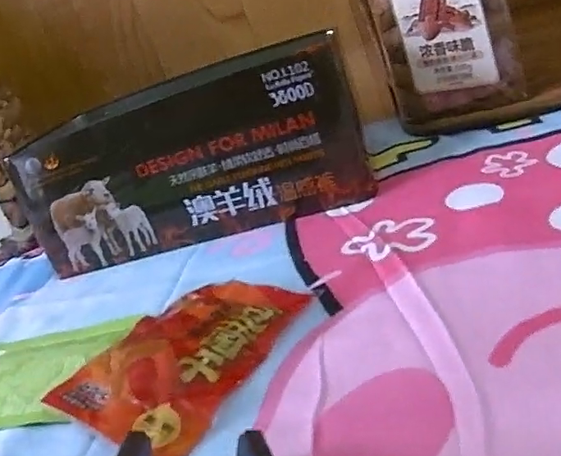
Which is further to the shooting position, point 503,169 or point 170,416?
point 503,169

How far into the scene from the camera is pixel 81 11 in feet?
1.64

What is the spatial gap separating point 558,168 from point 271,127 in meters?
0.14

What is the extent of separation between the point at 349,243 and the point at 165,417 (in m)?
0.12

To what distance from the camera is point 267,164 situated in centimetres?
31.2

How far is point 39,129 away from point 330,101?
0.36 meters

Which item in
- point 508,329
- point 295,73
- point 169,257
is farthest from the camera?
point 169,257

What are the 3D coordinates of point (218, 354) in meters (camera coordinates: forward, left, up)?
(0.208, 0.021, -0.044)

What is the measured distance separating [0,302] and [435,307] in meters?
0.27

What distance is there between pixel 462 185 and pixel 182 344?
0.524 feet

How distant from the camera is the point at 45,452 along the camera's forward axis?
0.651ft

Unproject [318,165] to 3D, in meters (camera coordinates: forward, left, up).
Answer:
(0.310, -0.020, 0.032)

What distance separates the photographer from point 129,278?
32.0cm

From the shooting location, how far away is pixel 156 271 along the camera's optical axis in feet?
1.04

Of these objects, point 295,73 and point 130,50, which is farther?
point 130,50

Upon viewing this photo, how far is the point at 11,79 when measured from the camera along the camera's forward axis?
53.1cm

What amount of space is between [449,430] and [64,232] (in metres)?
0.26

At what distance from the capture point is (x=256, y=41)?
1.644 feet

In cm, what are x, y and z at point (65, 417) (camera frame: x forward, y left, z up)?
(21.3, 8.1, -7.1)

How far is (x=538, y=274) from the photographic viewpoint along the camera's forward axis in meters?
0.20

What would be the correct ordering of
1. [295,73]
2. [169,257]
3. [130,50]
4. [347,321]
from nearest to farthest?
[347,321]
[295,73]
[169,257]
[130,50]

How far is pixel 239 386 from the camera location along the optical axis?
202mm

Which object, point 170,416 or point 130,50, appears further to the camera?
point 130,50
